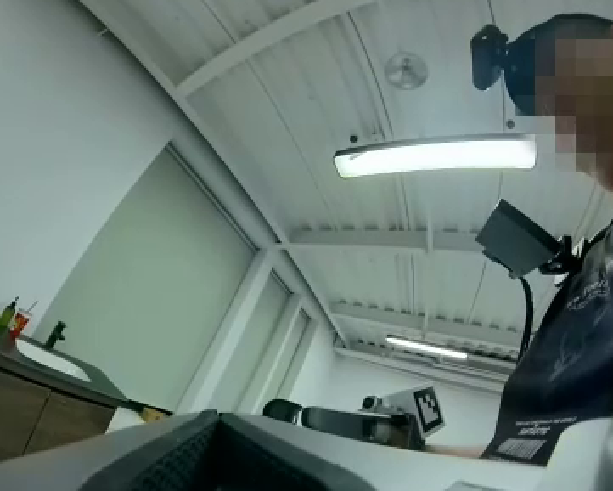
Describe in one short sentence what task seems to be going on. A person wearing a head-mounted device appears to be working with camera-equipped handheld gear, but the exact task isn't clear.
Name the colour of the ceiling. White
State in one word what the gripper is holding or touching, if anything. Nothing
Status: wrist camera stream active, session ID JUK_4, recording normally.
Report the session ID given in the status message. JUK_4
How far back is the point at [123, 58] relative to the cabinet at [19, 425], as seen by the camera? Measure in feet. Approx. 3.1 feet
